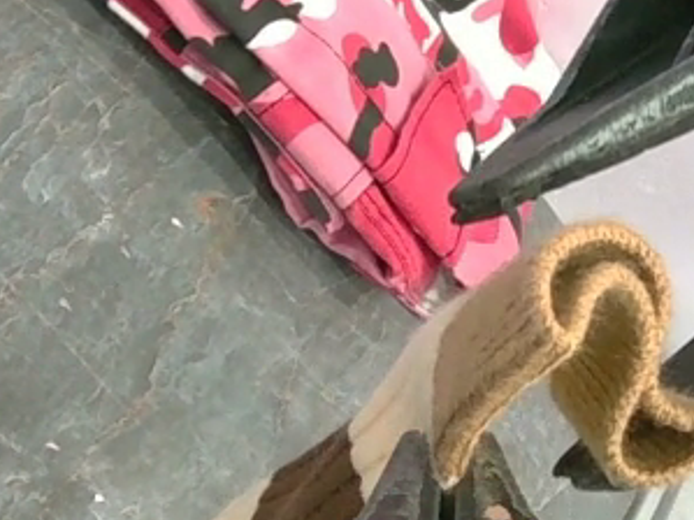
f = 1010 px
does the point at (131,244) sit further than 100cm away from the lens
Nope.
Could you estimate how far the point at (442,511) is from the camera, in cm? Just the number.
11.2
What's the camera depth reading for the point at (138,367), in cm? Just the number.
39.6
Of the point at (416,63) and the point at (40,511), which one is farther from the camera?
point at (416,63)
